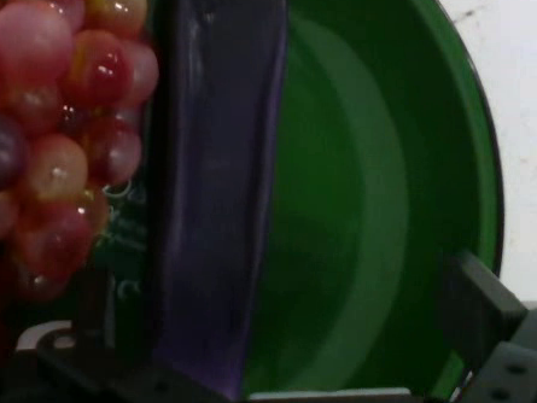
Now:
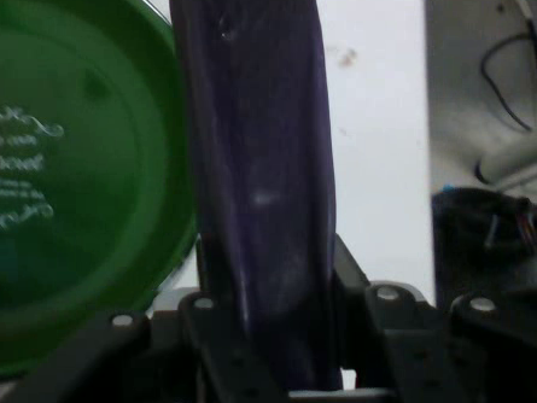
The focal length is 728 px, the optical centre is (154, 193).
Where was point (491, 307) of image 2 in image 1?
on the gripper
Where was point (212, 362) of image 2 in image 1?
on the gripper
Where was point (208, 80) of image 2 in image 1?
moved
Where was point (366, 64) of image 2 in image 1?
out of view
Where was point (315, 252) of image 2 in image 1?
moved
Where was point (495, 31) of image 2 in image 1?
out of view
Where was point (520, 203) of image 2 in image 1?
out of view
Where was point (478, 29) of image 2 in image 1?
out of view
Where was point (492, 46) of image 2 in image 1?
out of view
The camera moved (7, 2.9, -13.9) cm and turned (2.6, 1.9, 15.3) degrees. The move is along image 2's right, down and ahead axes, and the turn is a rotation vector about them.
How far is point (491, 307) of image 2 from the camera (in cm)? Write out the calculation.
In image 1: it moves with the camera, so can't triangulate
Depth ≈ 15.0 cm
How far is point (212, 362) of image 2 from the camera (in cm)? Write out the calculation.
In image 1: it moves with the camera, so can't triangulate
Depth ≈ 12.1 cm
